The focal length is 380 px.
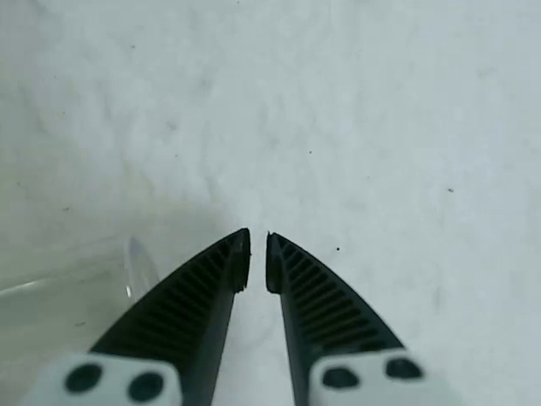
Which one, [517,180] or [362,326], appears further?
[517,180]

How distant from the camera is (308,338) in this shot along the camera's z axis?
0.09 meters

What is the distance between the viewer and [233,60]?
15.4 cm

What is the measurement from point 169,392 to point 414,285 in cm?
11.7

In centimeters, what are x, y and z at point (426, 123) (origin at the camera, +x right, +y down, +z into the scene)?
(6.6, -3.4, 16.2)

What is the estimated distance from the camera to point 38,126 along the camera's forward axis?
5.69 inches

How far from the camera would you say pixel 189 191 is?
0.15m

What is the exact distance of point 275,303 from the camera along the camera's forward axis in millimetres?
151

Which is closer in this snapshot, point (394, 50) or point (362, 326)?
point (362, 326)

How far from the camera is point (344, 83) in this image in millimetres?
159

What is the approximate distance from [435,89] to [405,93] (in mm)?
14

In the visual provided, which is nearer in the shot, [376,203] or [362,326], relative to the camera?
[362,326]

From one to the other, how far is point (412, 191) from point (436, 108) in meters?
0.04

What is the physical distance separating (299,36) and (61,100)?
9.5cm

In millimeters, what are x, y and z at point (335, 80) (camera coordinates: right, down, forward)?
(27, -50, 158)

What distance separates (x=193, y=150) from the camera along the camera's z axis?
151mm

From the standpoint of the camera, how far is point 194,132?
5.94 inches

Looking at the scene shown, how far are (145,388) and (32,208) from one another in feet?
0.33

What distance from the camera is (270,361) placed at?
150 mm

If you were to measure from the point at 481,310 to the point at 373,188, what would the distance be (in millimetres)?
69

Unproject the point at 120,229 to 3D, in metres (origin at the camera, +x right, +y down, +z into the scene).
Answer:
(-0.056, 0.010, 0.146)
